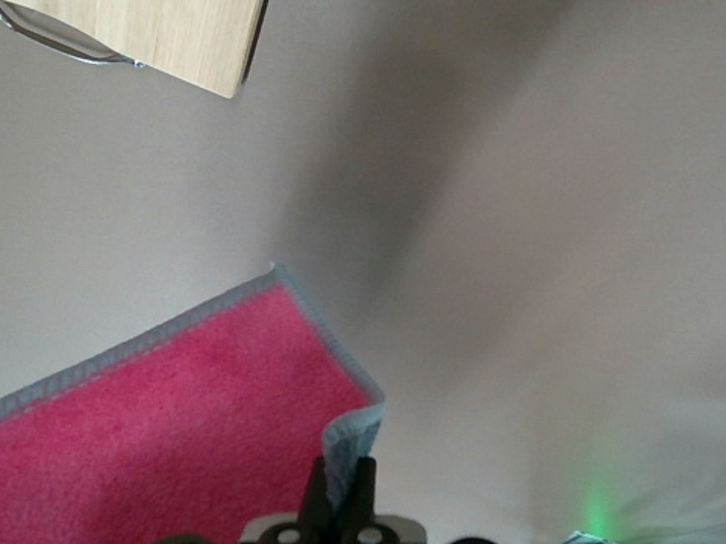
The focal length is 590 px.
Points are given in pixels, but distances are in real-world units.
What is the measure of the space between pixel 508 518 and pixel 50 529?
72.3cm

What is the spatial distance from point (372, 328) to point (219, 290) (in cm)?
14.3

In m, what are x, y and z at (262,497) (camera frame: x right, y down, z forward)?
(-0.025, 0.057, 0.149)

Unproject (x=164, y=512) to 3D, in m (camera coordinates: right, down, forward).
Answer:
(-0.050, 0.061, 0.148)

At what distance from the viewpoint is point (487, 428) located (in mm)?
627

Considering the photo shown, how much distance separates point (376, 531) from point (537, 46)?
1.043 feet

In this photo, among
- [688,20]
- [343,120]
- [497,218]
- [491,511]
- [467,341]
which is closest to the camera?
[688,20]

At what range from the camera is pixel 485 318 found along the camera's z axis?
0.514 m

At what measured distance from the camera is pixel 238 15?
354 millimetres

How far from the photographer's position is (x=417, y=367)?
0.572 metres

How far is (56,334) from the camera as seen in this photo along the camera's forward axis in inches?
24.14

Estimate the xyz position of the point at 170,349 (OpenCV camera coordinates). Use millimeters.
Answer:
(-61, 25, 188)

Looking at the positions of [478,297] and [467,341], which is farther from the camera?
[467,341]

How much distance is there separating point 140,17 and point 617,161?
322 millimetres

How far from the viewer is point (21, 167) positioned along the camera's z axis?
0.470 metres

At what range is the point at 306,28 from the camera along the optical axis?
1.198 feet

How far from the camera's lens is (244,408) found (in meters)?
0.169

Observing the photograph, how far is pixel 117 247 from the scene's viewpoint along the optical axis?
1.693 ft

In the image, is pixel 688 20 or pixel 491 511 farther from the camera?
pixel 491 511

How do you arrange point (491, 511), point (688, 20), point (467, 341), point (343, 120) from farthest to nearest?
1. point (491, 511)
2. point (467, 341)
3. point (343, 120)
4. point (688, 20)

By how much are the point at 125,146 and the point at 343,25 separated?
0.193 metres

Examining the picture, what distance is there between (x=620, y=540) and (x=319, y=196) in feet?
2.135
